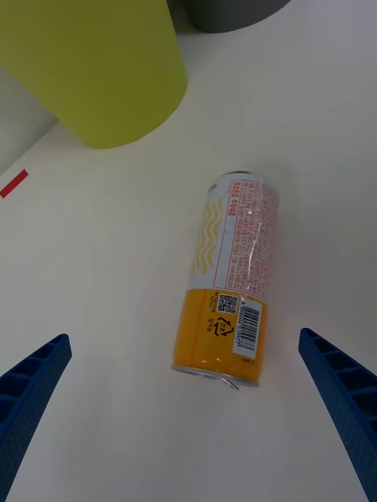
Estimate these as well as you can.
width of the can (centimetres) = 4.8
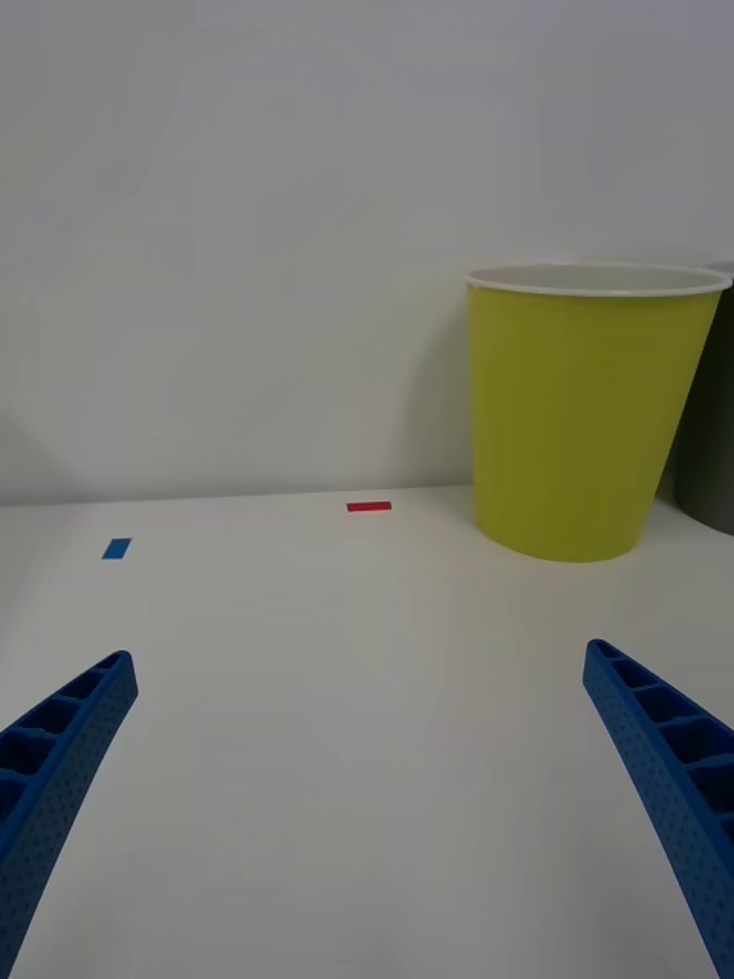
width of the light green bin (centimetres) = 16.9
